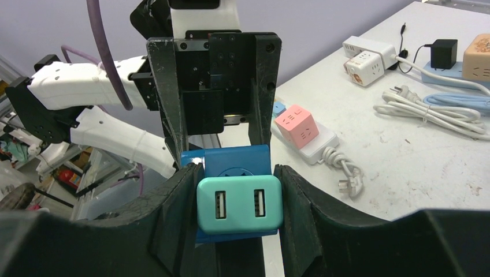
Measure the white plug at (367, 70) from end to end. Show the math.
Real size ≈ 7.1 cm
Edge pixels: (357, 55), (374, 80)
Size in the image = sqrt((374 - 357)^2 + (80 - 55)^2) = 30 px
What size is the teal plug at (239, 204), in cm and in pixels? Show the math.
Real size ≈ 3.9 cm
Edge pixels: (197, 206), (282, 202)
Size in the image = sqrt((282 - 197)^2 + (206 - 202)^2) = 85 px
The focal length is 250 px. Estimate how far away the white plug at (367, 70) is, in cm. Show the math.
Depth = focal length * real size / size in the image = 250 * 7.1 / 30 = 59.2 cm
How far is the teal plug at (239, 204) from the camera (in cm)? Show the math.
Depth = focal length * real size / size in the image = 250 * 3.9 / 85 = 11.5 cm
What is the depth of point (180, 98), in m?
0.205
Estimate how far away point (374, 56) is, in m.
0.561
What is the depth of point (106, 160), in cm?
100.5
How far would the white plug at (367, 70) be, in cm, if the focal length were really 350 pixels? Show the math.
Depth = focal length * real size / size in the image = 350 * 7.1 / 30 = 82.8 cm
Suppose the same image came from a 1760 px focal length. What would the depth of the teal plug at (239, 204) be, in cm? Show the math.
Depth = focal length * real size / size in the image = 1760 * 3.9 / 85 = 80.8 cm
